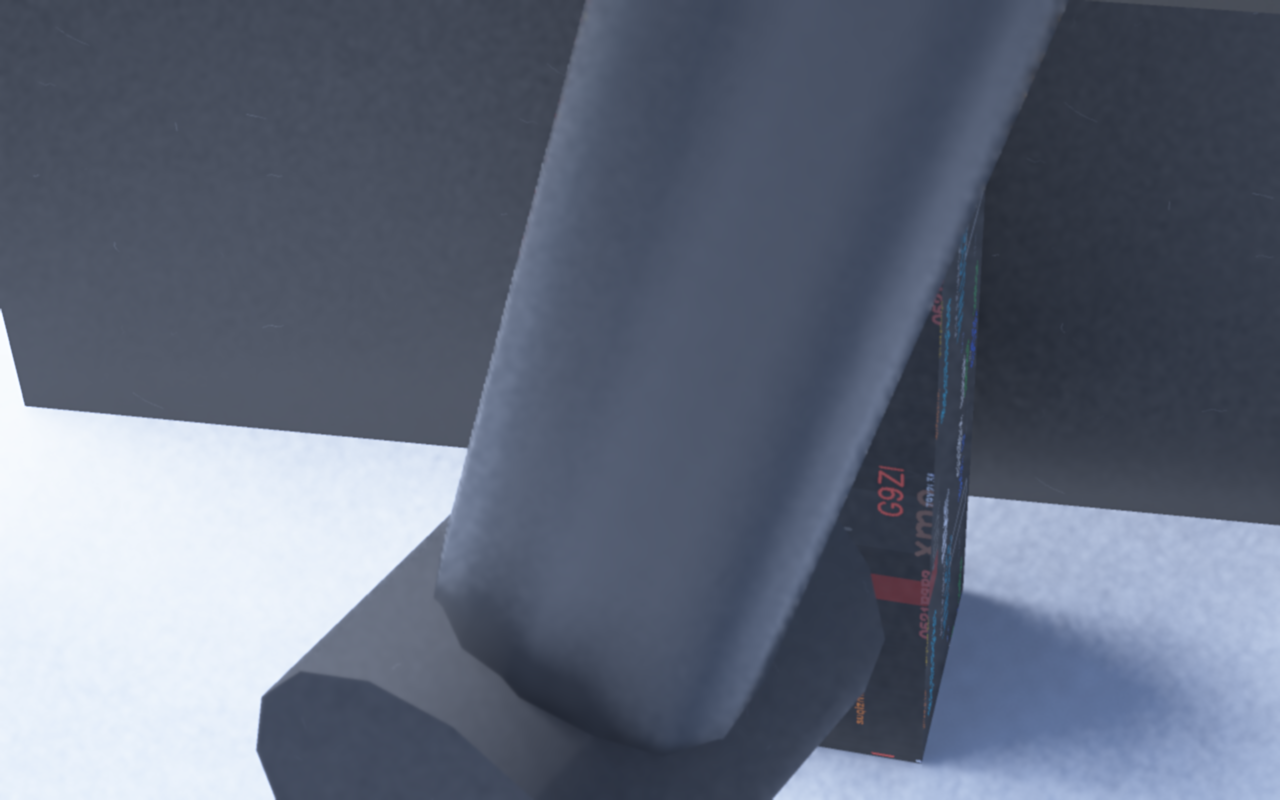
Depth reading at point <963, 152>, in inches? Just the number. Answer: 14.7
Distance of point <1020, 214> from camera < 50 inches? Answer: yep
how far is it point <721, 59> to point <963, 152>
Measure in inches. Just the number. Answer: 1.4
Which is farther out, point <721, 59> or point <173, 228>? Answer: point <173, 228>
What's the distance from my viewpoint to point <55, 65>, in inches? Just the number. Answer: 30.4
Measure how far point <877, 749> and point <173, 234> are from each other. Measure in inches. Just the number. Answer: 9.3
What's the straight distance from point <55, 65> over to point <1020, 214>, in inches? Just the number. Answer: 10.0
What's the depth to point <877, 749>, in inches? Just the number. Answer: 29.6
